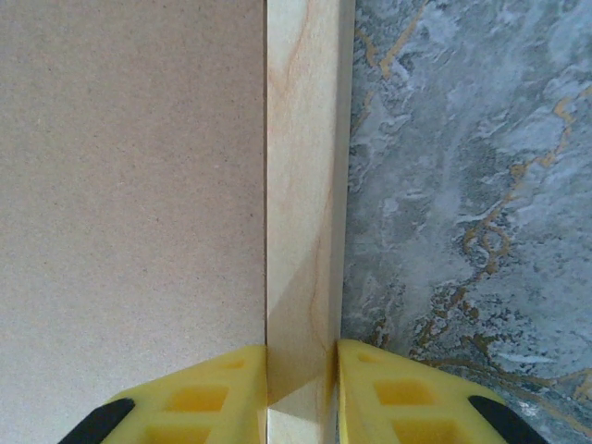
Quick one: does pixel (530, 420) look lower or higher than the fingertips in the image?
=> lower
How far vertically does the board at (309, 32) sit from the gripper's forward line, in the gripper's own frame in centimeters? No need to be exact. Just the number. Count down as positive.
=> -8
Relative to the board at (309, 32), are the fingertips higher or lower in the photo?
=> lower
